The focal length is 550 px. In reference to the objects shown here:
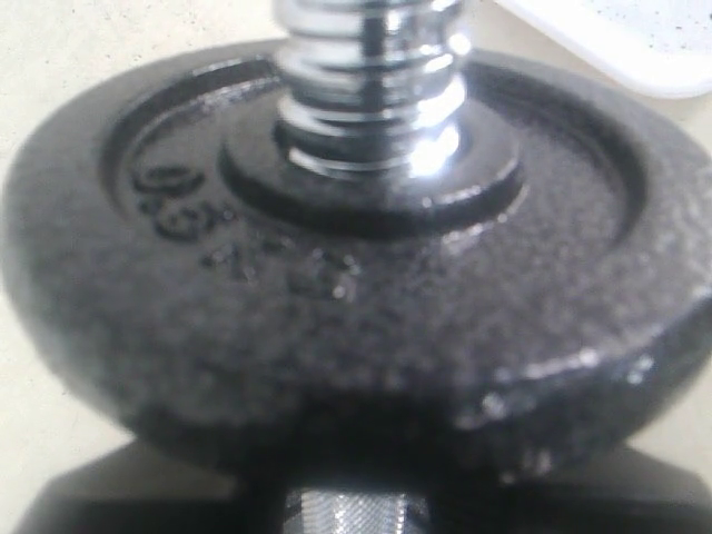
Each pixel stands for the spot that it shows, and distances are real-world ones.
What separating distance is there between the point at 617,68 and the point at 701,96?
0.116ft

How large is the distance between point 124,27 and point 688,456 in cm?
32.6

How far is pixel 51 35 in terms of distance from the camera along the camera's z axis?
11.70 inches

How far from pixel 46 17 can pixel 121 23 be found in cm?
4.7

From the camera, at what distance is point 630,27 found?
0.243 meters

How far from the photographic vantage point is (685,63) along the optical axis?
0.776 feet

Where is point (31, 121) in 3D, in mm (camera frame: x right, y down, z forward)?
(-170, -64, 292)

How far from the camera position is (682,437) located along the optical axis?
21.6cm

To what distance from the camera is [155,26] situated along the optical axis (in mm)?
286

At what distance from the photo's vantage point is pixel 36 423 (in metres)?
0.268

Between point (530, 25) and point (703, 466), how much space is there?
0.649 ft

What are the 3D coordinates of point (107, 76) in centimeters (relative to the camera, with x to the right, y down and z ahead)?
(-12.8, -8.6, 28.7)

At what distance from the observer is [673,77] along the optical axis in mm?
236

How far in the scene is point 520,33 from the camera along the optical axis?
252mm

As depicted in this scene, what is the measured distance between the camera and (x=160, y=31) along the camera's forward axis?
0.934 ft

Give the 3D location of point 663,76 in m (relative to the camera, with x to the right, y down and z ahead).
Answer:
(0.133, -0.071, 0.237)

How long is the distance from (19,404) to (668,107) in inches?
12.95

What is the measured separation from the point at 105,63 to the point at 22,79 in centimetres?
4.9
